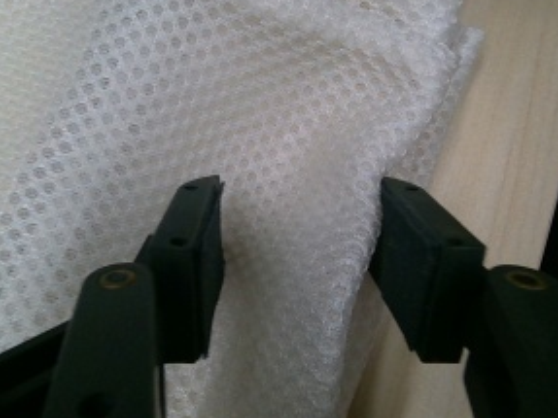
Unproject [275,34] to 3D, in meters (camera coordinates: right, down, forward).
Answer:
(-0.001, -0.043, 0.105)

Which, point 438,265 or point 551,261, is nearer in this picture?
point 438,265

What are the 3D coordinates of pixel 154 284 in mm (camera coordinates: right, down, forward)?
(-20, 12, 66)

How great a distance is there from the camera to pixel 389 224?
0.294 feet

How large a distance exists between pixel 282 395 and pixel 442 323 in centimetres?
3.7

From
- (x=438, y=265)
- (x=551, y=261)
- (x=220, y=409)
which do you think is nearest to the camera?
(x=438, y=265)

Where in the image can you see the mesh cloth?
(98,104)

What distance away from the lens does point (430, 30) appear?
9.9 centimetres

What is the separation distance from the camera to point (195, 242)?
0.071 metres

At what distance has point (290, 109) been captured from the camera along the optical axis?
0.106m

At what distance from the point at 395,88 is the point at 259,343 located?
66 mm

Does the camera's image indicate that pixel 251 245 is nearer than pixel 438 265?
No

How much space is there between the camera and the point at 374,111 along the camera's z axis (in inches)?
3.93

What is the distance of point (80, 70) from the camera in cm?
11.9

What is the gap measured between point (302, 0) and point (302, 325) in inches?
3.02

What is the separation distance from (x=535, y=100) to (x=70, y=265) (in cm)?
13.4

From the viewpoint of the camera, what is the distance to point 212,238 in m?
0.084

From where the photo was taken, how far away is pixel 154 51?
0.107 meters
